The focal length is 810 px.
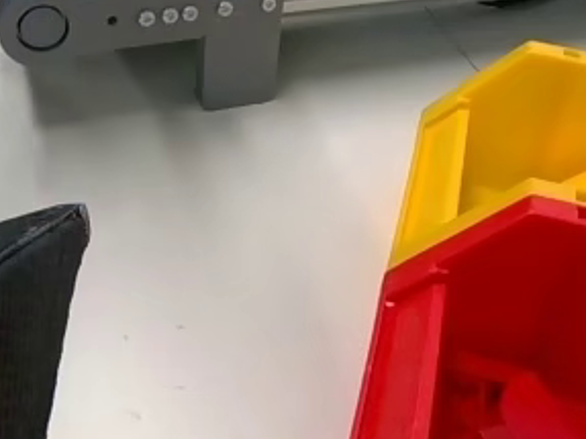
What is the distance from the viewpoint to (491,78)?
0.343 m

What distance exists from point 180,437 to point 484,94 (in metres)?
0.192

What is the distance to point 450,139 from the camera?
0.336 m

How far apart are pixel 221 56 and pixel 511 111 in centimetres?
14.2

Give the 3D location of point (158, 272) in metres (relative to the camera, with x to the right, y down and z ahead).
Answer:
(-0.053, 0.021, 0.320)

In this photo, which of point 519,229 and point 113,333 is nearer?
point 519,229

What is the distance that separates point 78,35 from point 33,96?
0.066 m

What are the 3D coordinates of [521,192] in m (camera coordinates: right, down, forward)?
(0.071, -0.008, 0.251)

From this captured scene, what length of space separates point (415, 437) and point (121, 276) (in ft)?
0.483

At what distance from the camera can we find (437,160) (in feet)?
1.097

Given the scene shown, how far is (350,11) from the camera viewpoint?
0.426 metres

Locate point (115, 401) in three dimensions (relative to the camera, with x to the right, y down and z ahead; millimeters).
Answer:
(-59, 60, 271)

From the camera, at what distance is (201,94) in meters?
0.406

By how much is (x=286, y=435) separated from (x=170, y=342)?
0.056 metres

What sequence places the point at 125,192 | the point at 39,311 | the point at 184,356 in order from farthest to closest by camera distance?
the point at 125,192
the point at 184,356
the point at 39,311

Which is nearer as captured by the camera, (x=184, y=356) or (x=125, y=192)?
(x=184, y=356)

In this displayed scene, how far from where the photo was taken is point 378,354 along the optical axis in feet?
0.827

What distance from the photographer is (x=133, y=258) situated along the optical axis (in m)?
0.325

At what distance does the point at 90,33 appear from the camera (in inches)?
13.87

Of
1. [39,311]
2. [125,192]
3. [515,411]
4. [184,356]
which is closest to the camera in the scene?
[39,311]

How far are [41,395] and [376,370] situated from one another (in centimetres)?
17.1

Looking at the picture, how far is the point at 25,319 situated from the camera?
0.268 ft
